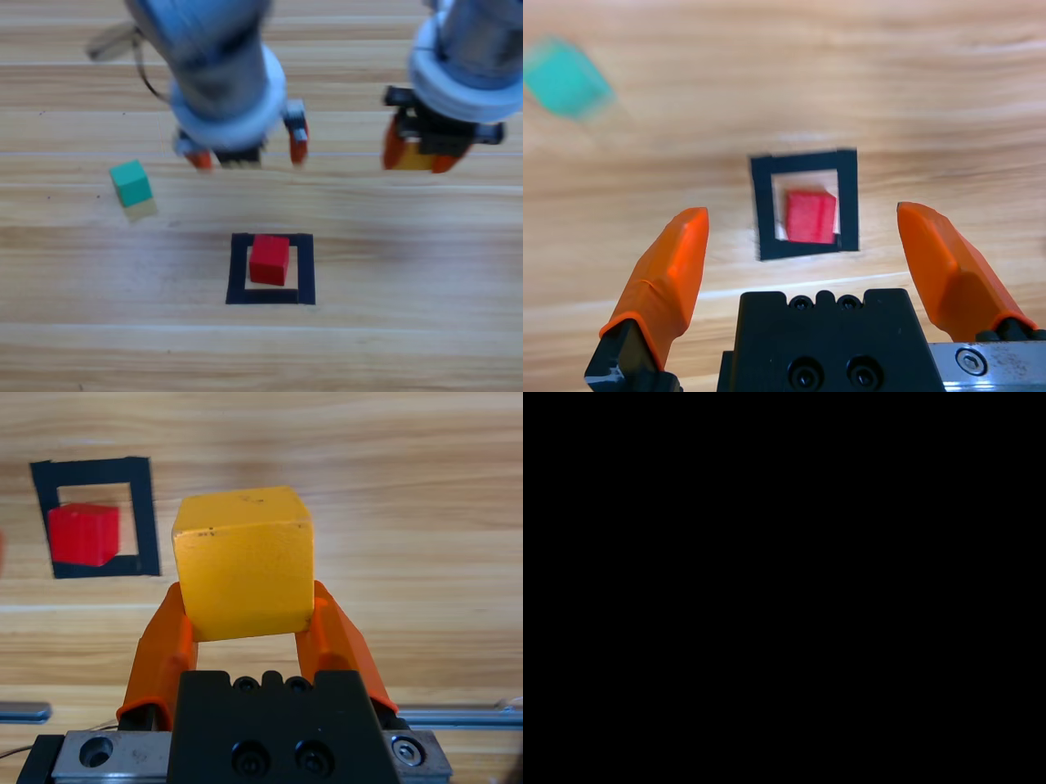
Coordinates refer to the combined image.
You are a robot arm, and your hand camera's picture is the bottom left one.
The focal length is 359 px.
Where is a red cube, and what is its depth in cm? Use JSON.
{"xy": [83, 532], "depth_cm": 26.5}
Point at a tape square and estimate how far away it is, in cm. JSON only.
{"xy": [143, 518], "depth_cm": 30.5}
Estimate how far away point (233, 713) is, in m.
0.073
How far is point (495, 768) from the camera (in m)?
0.373
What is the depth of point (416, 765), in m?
0.072
